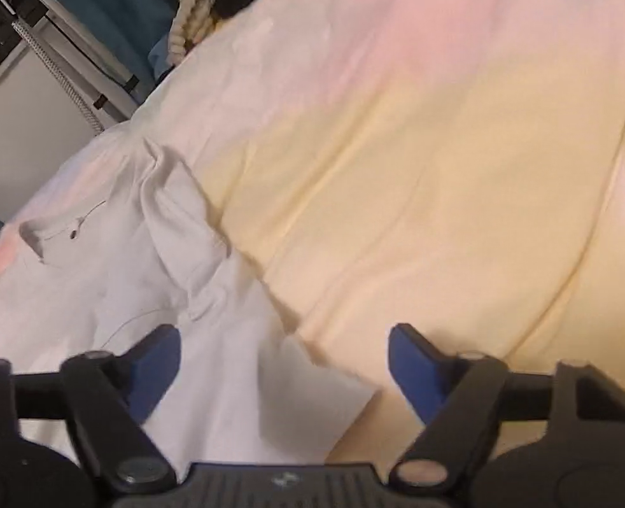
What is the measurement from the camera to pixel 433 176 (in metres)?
0.21

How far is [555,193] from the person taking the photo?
17.8 centimetres

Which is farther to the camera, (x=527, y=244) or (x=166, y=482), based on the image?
(x=527, y=244)

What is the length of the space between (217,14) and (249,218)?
100.4cm

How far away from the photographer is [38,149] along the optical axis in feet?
5.20

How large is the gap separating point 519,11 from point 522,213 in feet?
0.47

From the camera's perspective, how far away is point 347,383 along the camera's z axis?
0.551 ft

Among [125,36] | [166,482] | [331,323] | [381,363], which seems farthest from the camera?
[125,36]

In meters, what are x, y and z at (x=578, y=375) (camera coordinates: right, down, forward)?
(0.052, 0.024, 0.080)

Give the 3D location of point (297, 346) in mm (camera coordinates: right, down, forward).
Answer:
(-6, 38, 190)

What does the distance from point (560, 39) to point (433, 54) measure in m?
0.08

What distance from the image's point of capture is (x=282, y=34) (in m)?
0.42

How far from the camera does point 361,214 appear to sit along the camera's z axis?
0.23 meters

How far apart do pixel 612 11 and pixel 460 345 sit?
0.663 feet

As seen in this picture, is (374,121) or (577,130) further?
(374,121)

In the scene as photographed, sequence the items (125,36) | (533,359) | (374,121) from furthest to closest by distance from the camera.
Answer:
(125,36)
(374,121)
(533,359)

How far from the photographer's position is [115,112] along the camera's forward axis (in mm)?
1341

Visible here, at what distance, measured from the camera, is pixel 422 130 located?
23.9 cm

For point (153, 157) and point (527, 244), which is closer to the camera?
point (527, 244)

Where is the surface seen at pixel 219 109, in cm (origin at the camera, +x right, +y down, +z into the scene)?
(-8.6, -13.4, 42.1)

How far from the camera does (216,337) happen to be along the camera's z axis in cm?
24.2

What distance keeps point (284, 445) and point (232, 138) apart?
0.27 meters

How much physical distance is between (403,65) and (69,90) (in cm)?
110.8
